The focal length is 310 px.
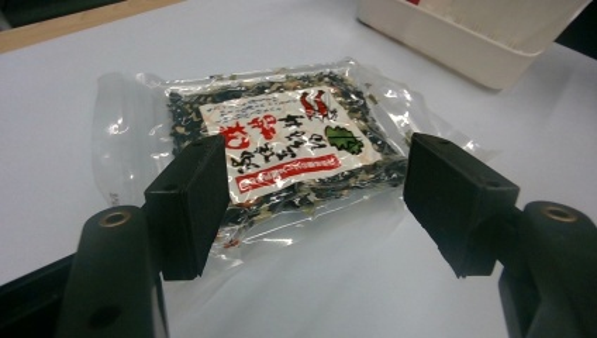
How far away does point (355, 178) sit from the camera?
0.731 feet

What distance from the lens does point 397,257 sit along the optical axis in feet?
0.685

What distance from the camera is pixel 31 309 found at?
60 millimetres

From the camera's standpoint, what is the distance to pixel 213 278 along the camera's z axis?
0.598 feet

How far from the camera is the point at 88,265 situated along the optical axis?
5.7 centimetres

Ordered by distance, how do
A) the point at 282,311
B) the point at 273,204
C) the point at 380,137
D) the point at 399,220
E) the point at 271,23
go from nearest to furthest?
the point at 282,311 → the point at 273,204 → the point at 399,220 → the point at 380,137 → the point at 271,23

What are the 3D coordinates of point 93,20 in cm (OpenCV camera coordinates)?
(-23.1, -16.8, 34.4)

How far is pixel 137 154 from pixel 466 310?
244 mm

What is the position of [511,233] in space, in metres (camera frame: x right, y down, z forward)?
(0.049, 0.015, 0.069)

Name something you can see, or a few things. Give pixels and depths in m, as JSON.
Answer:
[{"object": "packet", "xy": [282, 147], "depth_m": 0.233}]

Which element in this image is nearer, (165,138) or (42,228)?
(42,228)

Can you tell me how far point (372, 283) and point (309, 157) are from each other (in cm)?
9.8

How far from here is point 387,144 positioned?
255mm

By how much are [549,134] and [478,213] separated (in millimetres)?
335

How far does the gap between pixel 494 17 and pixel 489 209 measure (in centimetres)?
45.9

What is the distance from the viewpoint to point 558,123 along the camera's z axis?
334 mm

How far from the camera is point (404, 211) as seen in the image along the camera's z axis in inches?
9.17

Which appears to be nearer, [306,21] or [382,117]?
[382,117]
